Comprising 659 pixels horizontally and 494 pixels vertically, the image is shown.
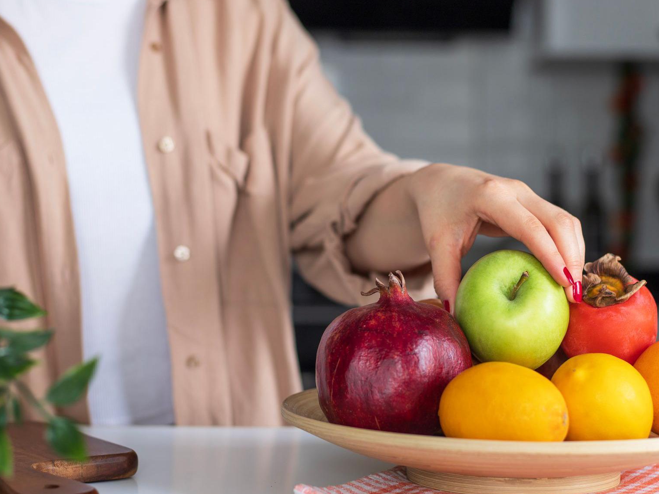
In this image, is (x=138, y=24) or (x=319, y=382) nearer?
(x=319, y=382)

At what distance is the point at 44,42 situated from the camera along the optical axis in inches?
44.2

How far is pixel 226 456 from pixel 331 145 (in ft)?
1.73

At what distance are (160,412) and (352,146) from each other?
1.48 feet

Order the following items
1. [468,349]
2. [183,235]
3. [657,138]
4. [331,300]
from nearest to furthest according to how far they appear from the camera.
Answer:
[468,349], [183,235], [331,300], [657,138]

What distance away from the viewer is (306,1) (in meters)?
2.69

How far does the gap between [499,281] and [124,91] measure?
682 mm

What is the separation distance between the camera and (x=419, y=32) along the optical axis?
2814mm

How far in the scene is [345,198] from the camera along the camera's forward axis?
1045mm

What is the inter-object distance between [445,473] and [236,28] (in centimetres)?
77

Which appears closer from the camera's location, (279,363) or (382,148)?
(279,363)

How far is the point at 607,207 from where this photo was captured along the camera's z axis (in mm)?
3038

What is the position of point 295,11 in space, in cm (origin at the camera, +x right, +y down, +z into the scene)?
(-11, -77, 273)

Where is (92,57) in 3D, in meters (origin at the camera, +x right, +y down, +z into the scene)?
(-0.32, -0.25, 1.13)

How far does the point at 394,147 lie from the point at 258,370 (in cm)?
199

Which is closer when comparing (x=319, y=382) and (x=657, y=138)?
(x=319, y=382)

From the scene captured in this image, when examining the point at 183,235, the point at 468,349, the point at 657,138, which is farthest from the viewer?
the point at 657,138

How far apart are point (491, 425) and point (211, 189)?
685 mm

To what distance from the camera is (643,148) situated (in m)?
3.03

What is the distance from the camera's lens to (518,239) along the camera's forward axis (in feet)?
2.28

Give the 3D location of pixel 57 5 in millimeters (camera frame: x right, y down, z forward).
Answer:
(-364, -323, 1127)

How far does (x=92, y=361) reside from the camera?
33 cm

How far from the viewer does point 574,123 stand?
3.04 metres
